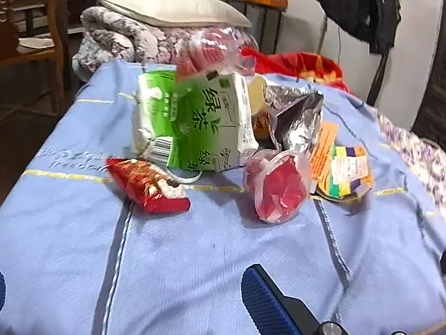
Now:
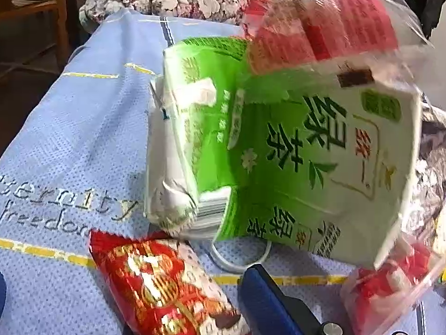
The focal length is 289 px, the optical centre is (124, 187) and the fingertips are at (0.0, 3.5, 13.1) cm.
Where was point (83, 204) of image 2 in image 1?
[98, 158]
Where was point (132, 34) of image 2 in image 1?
[122, 76]
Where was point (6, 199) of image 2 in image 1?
[54, 157]
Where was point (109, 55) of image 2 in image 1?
[106, 90]
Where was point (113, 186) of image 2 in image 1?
[114, 151]
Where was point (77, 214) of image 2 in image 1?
[96, 162]
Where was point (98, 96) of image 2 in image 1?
[102, 112]
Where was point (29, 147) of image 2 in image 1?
[64, 135]
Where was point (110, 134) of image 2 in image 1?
[111, 128]
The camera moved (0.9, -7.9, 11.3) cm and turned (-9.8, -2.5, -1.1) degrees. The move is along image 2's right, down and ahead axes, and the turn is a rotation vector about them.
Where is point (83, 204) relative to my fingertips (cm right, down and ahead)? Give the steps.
Same point in image 1: (98, 158)
Lens distortion: small
Without the rotation = (98, 158) rotated by (9.8, 2.5, 1.1) degrees = (111, 106)
Shift in y = 106 - 204 = -98 px
Pixels from centre = 106 - 187 = -81 px
Depth = (focal length * move down - pixels from centre * move ahead) / shift = (289 * (-7.9) - (-81) * 11.3) / (-98) = (-2283.1 - (-915.3)) / (-98) = -1367.8 / (-98) = 14.0 cm
Right of the camera = (x - centre x) * depth / focal length = (83 - 124) * 14.0 / 289 = -2.0 cm
Down from the camera = (y - centre y) * depth / focal length = (204 - 187) * 14.0 / 289 = 0.8 cm
From the fingertips = (right, down, depth) - fingertips = (-2.0, 0.8, 14.0) - (0.0, 3.5, 13.1) = (-2.0, -2.7, 0.9) cm
Between the fingers? no
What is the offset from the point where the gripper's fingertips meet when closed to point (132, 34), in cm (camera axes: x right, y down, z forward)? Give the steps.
Same point in image 1: (122, 76)
Lens distortion: too large to triangulate
Depth ≈ 28.3 cm
Right of the camera ≈ 0.9 cm
Down from the camera ≈ -16.7 cm
From the fingertips = (right, down, depth) - fingertips = (0.9, -16.7, 28.3) - (0.0, 3.5, 13.1) = (0.9, -20.2, 15.2) cm
Between the fingers? no
